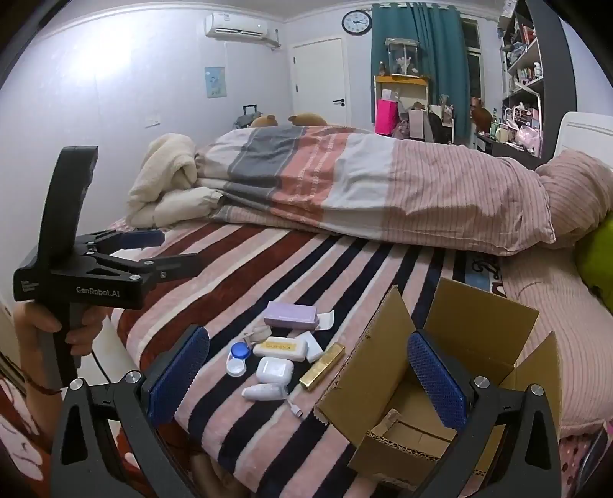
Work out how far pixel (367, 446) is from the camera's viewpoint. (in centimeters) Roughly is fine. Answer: 12 centimeters
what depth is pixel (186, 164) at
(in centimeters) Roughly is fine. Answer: 72 centimeters
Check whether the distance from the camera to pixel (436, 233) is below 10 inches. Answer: Nope
